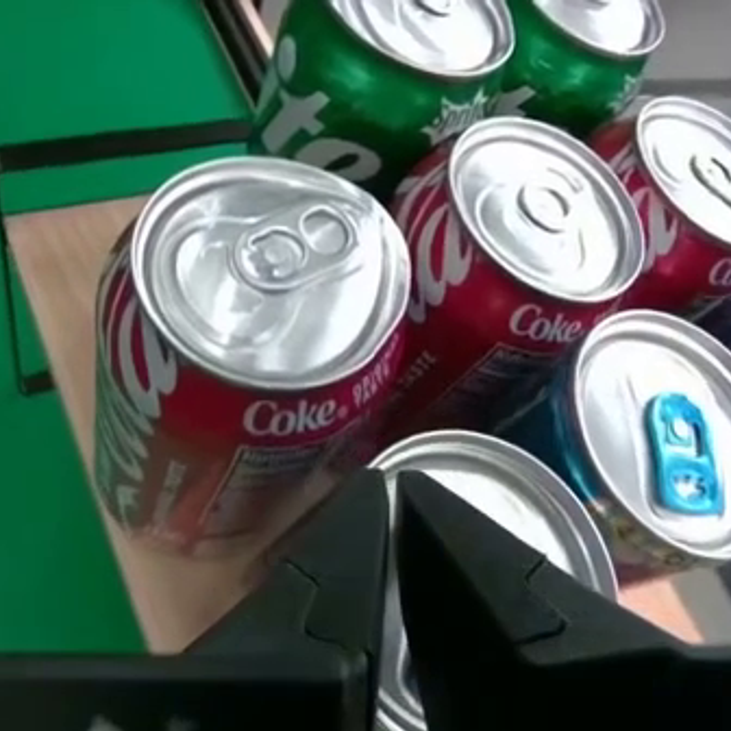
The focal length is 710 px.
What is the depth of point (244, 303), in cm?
12.9
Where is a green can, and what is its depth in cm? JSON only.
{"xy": [379, 83], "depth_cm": 17.9}
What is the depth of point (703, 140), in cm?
20.5
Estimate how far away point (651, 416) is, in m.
0.14
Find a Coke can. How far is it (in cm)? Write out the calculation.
Position in the image: (510, 209)
Edge pixels: (513, 387), (521, 117)
Size in pixels = sqrt((521 - 513)^2 + (387 - 117)^2) = 270 px
True size: about 6.9 cm
Depth = focal length * true size / size in pixels = 710 * 6.9 / 270 = 18.1 cm
